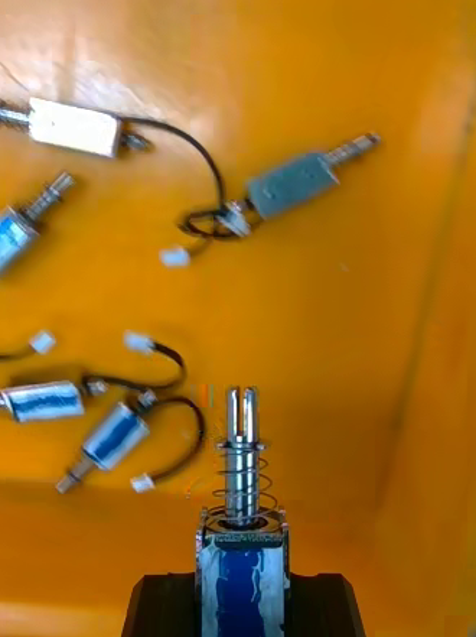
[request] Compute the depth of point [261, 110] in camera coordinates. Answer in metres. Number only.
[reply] 0.212
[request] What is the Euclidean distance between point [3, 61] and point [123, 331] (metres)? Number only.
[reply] 0.109
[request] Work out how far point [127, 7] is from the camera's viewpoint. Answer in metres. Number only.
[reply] 0.201
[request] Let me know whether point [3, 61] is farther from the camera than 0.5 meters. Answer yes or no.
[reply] no
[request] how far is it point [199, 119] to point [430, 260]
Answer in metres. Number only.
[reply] 0.107
